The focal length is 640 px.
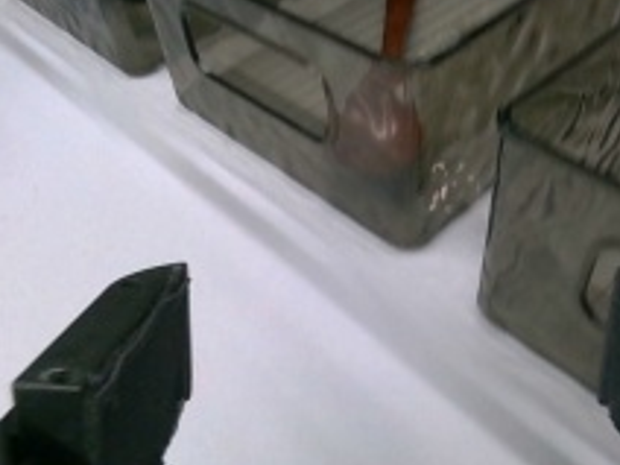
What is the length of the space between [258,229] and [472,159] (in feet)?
0.274

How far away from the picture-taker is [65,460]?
2.62 inches

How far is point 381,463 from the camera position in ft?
0.584

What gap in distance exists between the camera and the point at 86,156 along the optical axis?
287 millimetres

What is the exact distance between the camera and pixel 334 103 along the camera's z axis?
208 millimetres

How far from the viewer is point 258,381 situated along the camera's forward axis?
20.0 centimetres

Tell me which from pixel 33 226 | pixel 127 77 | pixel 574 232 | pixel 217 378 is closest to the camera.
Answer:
pixel 574 232

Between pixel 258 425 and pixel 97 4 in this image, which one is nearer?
pixel 258 425

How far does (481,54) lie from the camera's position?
0.189 m

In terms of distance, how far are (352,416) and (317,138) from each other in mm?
98

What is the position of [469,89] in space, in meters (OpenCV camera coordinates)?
(0.049, -0.044, 0.196)

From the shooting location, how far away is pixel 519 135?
0.152 metres

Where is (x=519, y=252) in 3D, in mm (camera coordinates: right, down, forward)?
(58, 6, 176)

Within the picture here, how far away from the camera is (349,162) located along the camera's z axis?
0.726ft

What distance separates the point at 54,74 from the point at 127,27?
0.182 ft

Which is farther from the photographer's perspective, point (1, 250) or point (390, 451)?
point (1, 250)

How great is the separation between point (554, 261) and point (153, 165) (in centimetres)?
17.7

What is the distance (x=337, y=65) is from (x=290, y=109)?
103mm

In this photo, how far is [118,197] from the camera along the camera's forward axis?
266 millimetres

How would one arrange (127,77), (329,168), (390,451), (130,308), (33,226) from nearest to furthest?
(130,308)
(390,451)
(329,168)
(33,226)
(127,77)

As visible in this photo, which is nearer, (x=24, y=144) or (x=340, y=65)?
(x=340, y=65)

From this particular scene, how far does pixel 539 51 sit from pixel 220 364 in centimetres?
14.9

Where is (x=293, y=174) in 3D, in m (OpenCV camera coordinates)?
(-0.006, -0.023, 0.257)
